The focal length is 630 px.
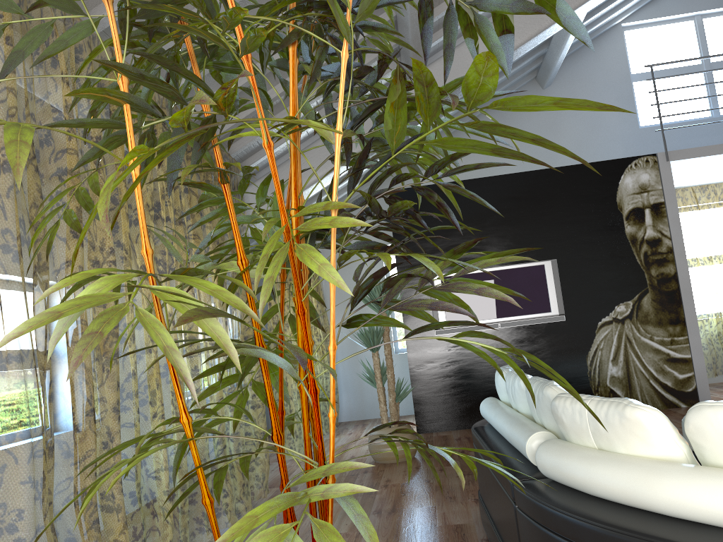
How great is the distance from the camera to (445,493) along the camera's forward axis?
13.1ft

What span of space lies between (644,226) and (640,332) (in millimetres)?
1086

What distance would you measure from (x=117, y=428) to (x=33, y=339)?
4.51 m

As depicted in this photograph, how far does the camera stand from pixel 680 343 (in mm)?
6320

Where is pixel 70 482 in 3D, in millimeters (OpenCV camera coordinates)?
(-2746, 1999, 5919)

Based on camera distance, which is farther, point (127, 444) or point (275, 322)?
point (275, 322)

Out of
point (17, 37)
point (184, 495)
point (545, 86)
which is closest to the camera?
point (184, 495)

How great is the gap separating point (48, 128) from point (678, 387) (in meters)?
6.66

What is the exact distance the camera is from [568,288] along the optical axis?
6490 millimetres

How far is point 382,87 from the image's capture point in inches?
53.4

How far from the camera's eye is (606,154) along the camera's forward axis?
8236 millimetres

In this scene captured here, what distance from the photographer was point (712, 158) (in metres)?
6.59

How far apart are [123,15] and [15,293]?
19.4 feet

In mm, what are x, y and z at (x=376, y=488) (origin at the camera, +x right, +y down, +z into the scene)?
(105, 1505, 4326)

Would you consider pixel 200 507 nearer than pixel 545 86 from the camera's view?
Yes

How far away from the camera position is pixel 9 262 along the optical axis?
628 centimetres

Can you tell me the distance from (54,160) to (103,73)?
627 cm

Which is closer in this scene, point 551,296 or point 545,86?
point 551,296

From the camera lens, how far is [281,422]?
3.80ft

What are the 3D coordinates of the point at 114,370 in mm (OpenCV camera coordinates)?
(-3673, 1476, 9319)

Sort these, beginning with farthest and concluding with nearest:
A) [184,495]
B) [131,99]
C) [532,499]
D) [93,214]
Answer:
[532,499]
[184,495]
[131,99]
[93,214]

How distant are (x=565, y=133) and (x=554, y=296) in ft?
9.49

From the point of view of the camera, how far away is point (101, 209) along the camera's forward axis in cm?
53
